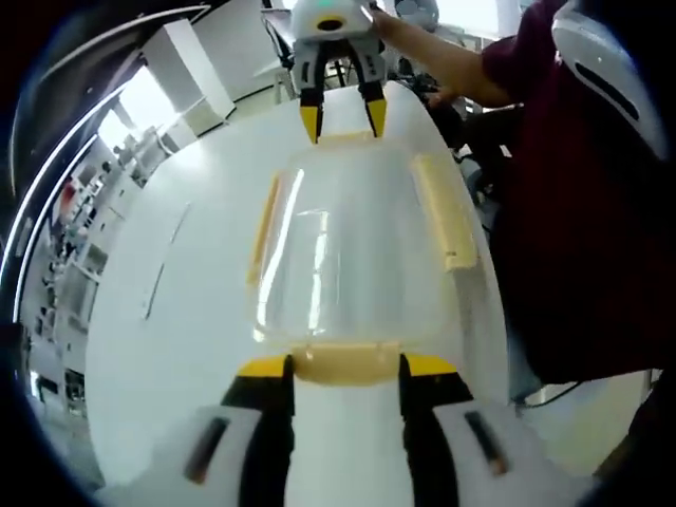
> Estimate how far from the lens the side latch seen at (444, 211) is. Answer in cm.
14.4
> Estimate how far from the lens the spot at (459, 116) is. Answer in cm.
78.4
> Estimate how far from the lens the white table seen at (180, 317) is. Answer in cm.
28.6
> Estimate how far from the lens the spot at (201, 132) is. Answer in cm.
301.6
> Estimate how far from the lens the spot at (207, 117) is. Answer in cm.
281.5
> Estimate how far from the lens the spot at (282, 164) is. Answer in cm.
41.1
